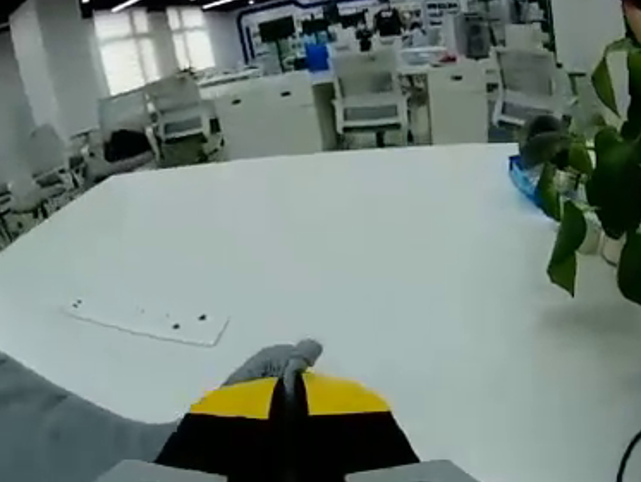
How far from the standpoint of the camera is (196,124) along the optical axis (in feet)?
8.702

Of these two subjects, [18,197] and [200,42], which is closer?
[18,197]

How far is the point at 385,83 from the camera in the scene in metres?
2.304

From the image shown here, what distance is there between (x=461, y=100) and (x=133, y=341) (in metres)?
2.415

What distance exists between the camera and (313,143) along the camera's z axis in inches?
101.92

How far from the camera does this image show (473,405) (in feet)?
0.868

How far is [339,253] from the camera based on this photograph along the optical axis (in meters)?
0.493

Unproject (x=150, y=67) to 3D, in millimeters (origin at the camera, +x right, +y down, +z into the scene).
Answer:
(-2906, -2997, 5287)

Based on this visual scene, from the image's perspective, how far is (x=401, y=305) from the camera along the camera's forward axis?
38.7 cm

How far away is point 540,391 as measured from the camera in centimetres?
25.5

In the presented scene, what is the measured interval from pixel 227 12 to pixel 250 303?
6.801 m

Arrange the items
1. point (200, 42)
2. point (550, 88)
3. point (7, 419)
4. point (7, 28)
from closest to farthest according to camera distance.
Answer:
1. point (7, 419)
2. point (550, 88)
3. point (7, 28)
4. point (200, 42)

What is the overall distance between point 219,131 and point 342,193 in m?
2.424

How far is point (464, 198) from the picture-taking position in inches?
22.46

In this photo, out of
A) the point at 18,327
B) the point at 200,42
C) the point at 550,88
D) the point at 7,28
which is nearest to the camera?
the point at 18,327

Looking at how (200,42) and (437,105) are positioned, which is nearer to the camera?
(437,105)

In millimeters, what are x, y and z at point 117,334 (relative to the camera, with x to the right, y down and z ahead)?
(-249, 123, 393)

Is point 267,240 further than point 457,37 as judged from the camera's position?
No

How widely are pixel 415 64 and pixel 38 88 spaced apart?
412.4 centimetres

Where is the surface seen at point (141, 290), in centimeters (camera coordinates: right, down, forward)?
(-25.4, 7.4, 47.3)

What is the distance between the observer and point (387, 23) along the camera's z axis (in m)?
4.869

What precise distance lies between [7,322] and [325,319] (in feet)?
1.687

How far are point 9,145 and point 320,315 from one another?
518.9 cm
